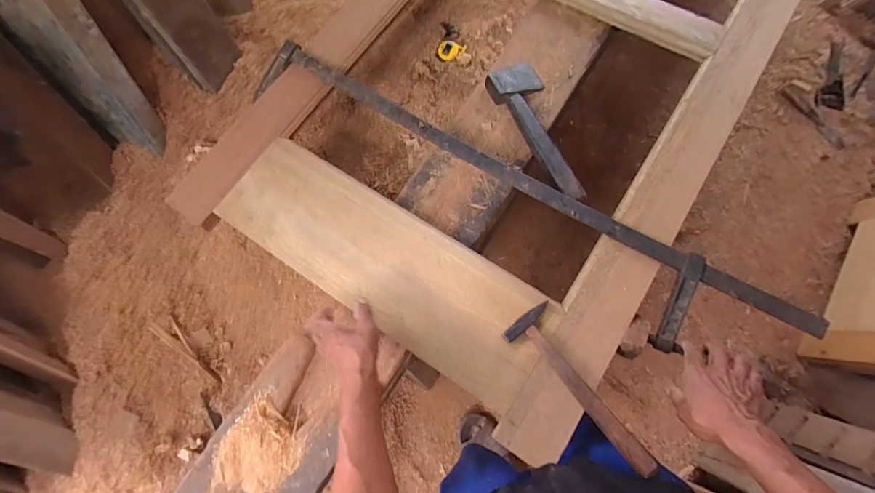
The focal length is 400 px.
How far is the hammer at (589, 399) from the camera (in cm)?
60.7
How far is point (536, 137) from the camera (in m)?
0.765
